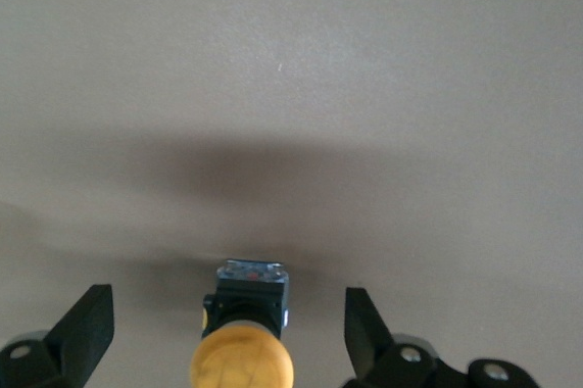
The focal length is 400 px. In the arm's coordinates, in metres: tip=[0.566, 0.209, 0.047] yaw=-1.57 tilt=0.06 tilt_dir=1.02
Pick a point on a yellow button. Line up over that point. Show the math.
Yellow button: at (241, 367)
Spot straight below the gripper: (243, 252)
Gap right in the picture ≈ 0.005 m
Gap up in the picture ≈ -0.017 m
Picture right, in the arm's axes = (cos(yaw), sin(yaw)) = (cos(-1.57), sin(-1.57)) = (0.001, -1.000)
Picture up, in the arm's axes = (-sin(yaw), cos(yaw)) = (1.000, 0.001)
Move = gap right * picture right + gap up * picture up = 0.005 * (0.001, -1.000) + (-0.017) * (1.000, 0.001) = (-0.017, -0.005) m
Goal = tip + move = (0.566, 0.209) + (-0.017, -0.005) = (0.549, 0.204) m
Length of the move = sqrt((-0.017)^2 + (-0.005)^2) = 0.018 m
Lined up already (within 0.02 m)? 0.018 < 0.02, so yes
